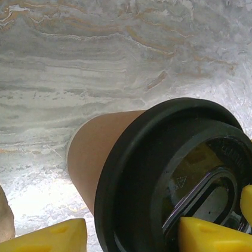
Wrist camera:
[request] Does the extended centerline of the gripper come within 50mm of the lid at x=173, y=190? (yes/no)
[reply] yes
